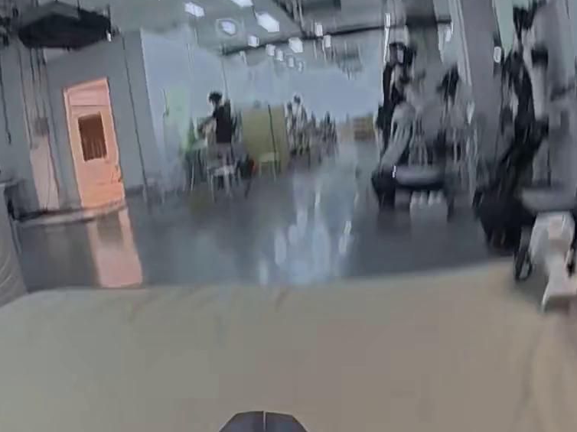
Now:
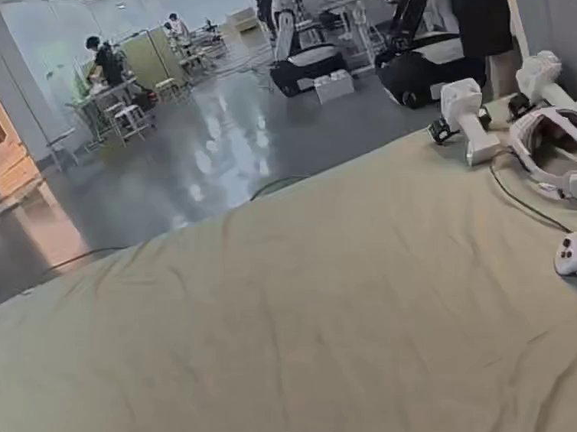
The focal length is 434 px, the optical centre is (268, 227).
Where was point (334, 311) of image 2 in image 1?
[362, 408]
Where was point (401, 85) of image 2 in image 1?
[494, 221]
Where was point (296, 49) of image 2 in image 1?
[403, 162]
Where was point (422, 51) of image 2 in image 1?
[523, 195]
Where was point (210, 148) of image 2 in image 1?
[291, 234]
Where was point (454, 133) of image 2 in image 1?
[535, 269]
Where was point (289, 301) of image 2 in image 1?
[320, 385]
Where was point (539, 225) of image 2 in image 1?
out of view
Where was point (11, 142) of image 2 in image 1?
[109, 161]
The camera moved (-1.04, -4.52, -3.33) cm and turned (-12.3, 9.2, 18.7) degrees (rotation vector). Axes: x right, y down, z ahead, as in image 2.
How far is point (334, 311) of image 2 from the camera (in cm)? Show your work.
Match in image 1: (362, 408)
Lens distortion: too large to triangulate
Depth by eye: about 70.3 cm
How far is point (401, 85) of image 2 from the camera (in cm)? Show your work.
Match in image 1: (494, 221)
Lens distortion: too large to triangulate
Depth by eye: about 255.6 cm
